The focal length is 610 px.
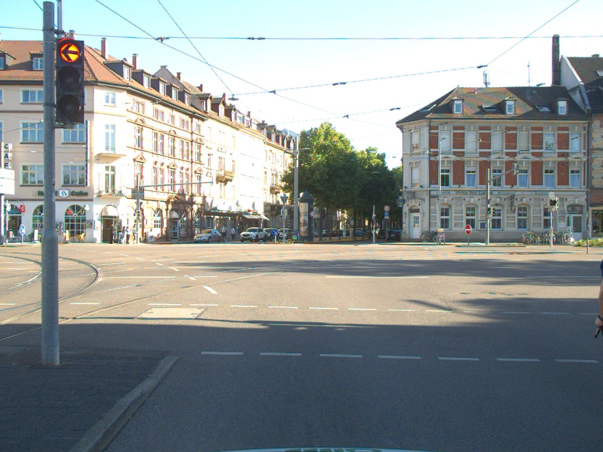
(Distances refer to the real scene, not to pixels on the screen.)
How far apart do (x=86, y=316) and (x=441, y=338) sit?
17.2ft

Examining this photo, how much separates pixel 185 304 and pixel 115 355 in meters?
3.95

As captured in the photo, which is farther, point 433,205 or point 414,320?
point 433,205

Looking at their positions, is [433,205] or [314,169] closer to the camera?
[433,205]

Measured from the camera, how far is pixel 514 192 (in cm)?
5784

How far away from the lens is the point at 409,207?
195 feet

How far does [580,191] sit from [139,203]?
42012mm

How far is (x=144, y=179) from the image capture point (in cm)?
6217

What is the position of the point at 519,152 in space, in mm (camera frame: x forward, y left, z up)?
(57960, -20792, 6650)

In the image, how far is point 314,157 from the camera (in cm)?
6765

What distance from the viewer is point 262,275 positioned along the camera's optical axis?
16.9m

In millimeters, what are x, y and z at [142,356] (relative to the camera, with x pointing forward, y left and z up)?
(6638, 1733, -1362)

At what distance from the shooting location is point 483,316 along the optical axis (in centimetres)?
1011

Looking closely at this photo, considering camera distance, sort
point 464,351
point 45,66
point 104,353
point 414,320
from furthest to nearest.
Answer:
point 414,320 → point 464,351 → point 104,353 → point 45,66

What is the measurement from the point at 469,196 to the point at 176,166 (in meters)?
32.4

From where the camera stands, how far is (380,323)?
30.3 feet

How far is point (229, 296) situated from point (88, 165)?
48.6 meters

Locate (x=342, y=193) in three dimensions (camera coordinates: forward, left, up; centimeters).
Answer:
(7454, -505, 375)

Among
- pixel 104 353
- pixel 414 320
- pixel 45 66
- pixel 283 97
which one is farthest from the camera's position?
pixel 283 97

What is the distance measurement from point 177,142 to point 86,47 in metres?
65.2

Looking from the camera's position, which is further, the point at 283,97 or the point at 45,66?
the point at 283,97

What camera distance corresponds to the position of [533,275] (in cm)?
1786

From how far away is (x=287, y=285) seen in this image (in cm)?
1430
